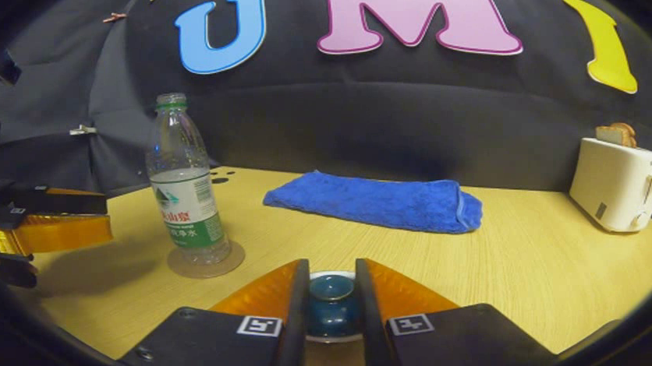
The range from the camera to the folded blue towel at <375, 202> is 362 millimeters.
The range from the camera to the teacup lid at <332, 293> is 111 millimeters.
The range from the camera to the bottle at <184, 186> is 178 millimeters.
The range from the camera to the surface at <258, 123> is 531 millimeters.
